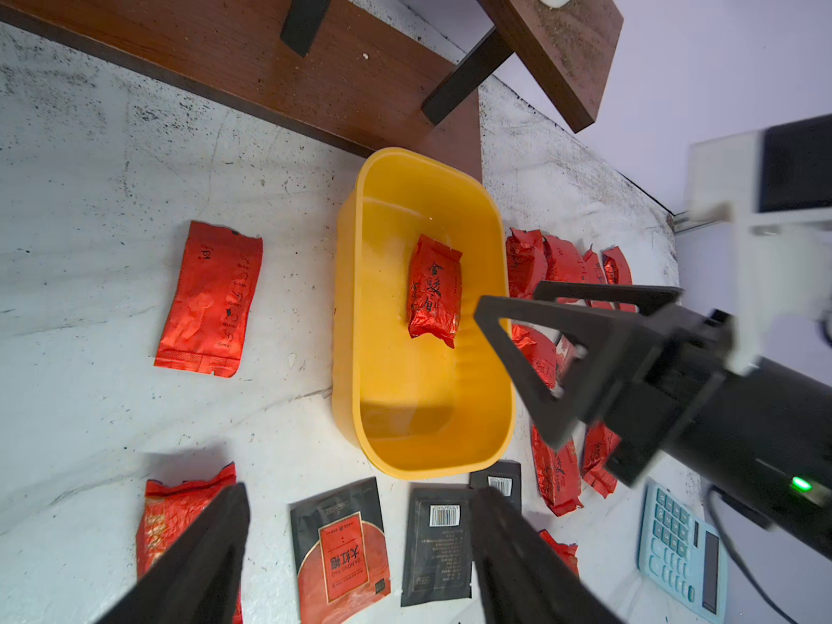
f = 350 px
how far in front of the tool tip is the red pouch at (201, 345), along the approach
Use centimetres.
about 14.8 cm
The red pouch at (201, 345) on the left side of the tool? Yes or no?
yes
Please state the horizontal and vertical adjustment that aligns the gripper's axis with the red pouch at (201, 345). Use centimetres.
11.5 cm left, 4.6 cm down
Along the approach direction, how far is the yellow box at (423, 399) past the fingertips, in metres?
about 0.203 m
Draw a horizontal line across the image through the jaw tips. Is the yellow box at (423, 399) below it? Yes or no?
no
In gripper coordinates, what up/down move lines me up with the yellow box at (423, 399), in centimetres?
13.9 cm down
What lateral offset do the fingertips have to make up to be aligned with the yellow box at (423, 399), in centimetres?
5.7 cm right
